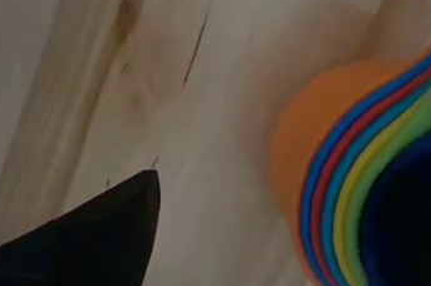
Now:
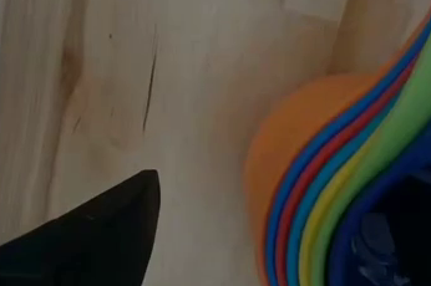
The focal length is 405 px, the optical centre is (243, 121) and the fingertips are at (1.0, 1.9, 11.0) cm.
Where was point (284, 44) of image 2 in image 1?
[323, 26]
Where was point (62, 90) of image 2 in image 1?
[116, 35]
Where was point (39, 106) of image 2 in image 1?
[91, 47]
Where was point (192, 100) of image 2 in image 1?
[232, 65]
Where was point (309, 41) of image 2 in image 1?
[346, 27]
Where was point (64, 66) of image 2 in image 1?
[120, 14]
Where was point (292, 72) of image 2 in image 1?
[327, 53]
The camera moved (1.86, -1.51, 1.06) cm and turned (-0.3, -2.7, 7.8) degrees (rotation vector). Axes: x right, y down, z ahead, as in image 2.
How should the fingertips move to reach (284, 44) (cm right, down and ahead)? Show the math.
Same point in image 1: (323, 26)
Lens distortion: small
With the camera's turn undone = (323, 26) rotated by (0.3, 2.7, -7.8) degrees = (329, 11)
Disparity in x = 329 - 284 = 45 px
Pixels from centre = 329 - 243 = 86 px
Depth = (focal length * move right - pixels from centre * move ahead) / disparity = (405 * 1.86 - 86 * 1.06) / 45 = (753.3 - 91.16) / 45 = 662.14 / 45 = 14.7 cm
Right of the camera = (x - centre x) * depth / focal length = (284 - 243) * 14.7 / 405 = 1.5 cm
Down from the camera = (y - centre y) * depth / focal length = (44 - 121) * 14.7 / 405 = -2.8 cm
From the fingertips = (right, down, depth) - fingertips = (1.5, -2.8, 14.7) - (1.0, 1.9, 11.0) = (0.5, -4.7, 3.7) cm
Between the fingers? no
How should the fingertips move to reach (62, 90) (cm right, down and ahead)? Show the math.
Same point in image 1: (116, 35)
Lens distortion: small
With the camera's turn undone = (116, 35) rotated by (0.3, 2.7, -7.8) degrees = (126, 51)
Disparity in x = 126 - 62 = 64 px
Pixels from centre = 126 - 243 = -117 px
Depth = (focal length * move right - pixels from centre * move ahead) / disparity = (405 * 1.86 - (-117) * 1.06) / 64 = (753.3 - (-124.02)) / 64 = 877.32 / 64 = 13.7 cm
Right of the camera = (x - centre x) * depth / focal length = (62 - 243) * 13.7 / 405 = -6.1 cm
Down from the camera = (y - centre y) * depth / focal length = (90 - 121) * 13.7 / 405 = -1.0 cm
From the fingertips = (right, down, depth) - fingertips = (-6.1, -1.0, 13.7) - (1.0, 1.9, 11.0) = (-7.1, -2.9, 2.7) cm
Between the fingers? no
